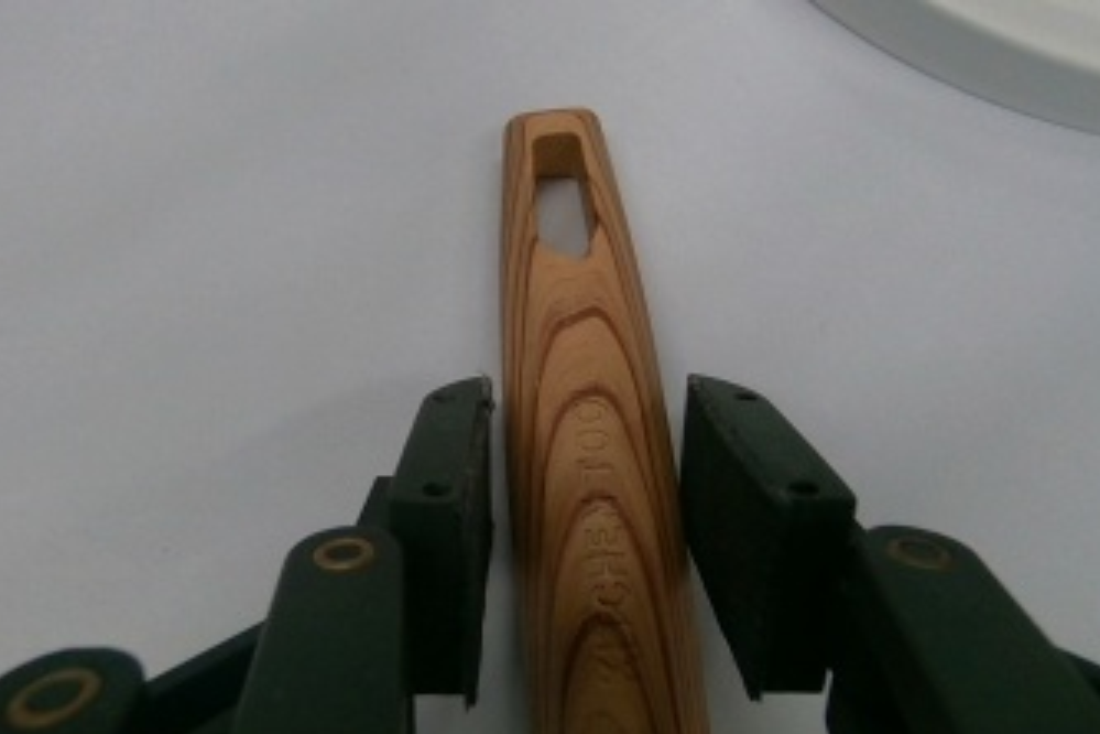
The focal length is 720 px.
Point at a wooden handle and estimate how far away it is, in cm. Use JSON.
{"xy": [599, 550], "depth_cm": 8.3}
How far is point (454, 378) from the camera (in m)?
0.115
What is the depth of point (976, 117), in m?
0.124
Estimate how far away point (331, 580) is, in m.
0.064
